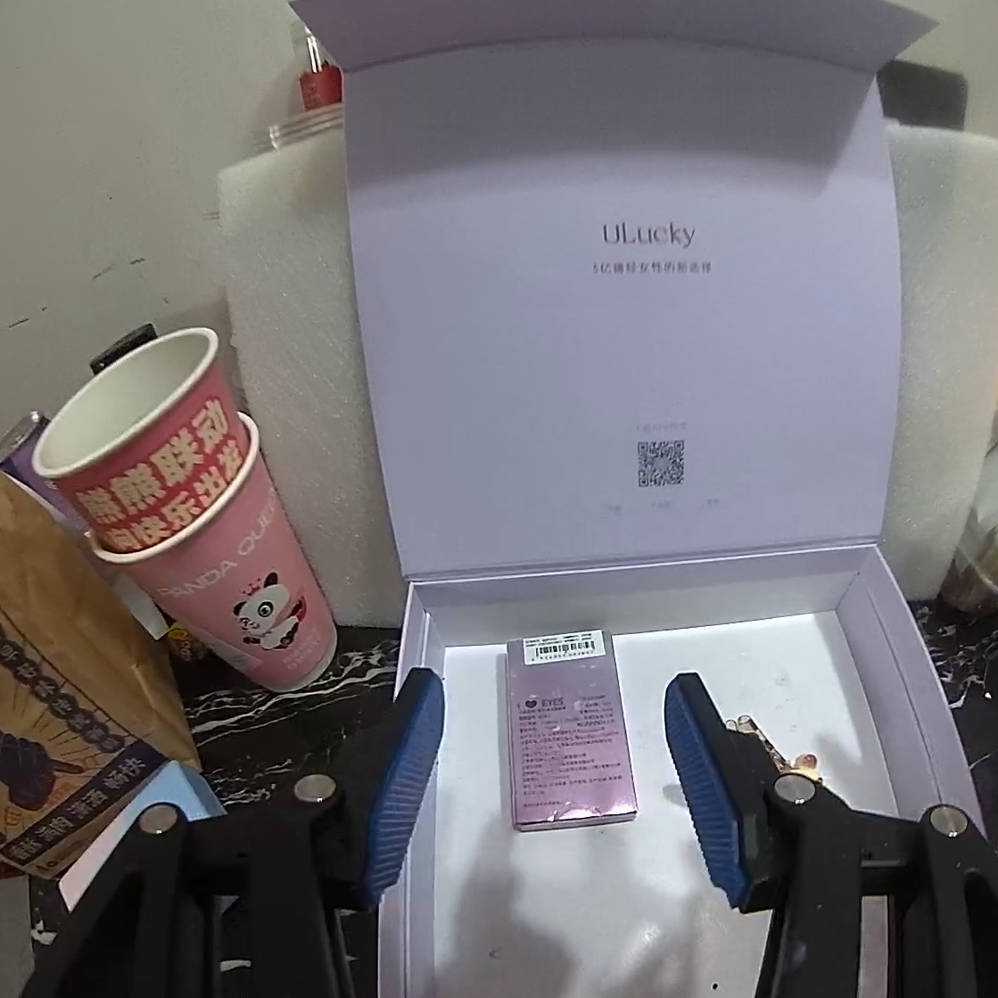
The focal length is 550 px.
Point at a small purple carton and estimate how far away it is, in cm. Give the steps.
Location: (563, 685)
Edges: (509, 736), (624, 723)
Size in the image = sqrt((624 - 509)^2 + (736 - 723)^2) = 116 px
Actual size ≈ 5.1 cm
Depth = focal length * actual size / size in the image = 550 * 5.1 / 116 = 24.2 cm
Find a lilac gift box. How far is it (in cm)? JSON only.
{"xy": [622, 218], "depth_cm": 17.6}
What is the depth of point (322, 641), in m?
0.267
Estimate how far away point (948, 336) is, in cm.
18.5
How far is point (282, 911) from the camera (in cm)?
5.0
